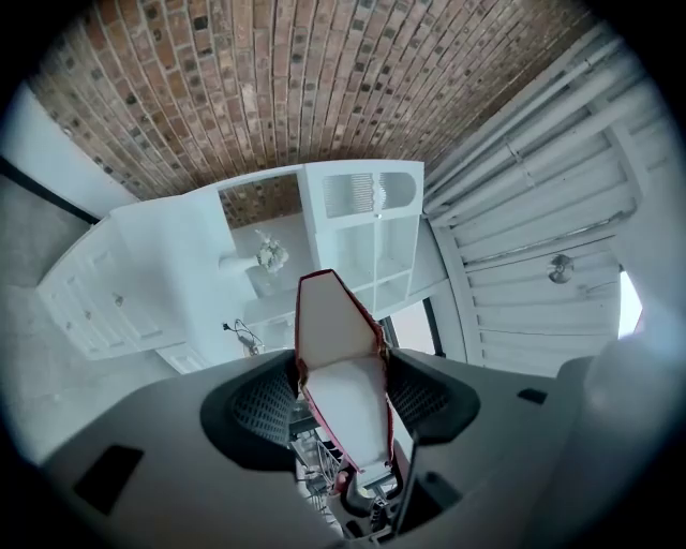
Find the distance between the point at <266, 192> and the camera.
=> around 1047 millimetres
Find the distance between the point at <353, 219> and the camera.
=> around 806 millimetres
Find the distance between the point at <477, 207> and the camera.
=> around 1412 millimetres
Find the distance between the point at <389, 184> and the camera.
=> around 822 millimetres
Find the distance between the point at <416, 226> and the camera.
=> around 1008 millimetres
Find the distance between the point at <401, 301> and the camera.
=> around 1325 millimetres
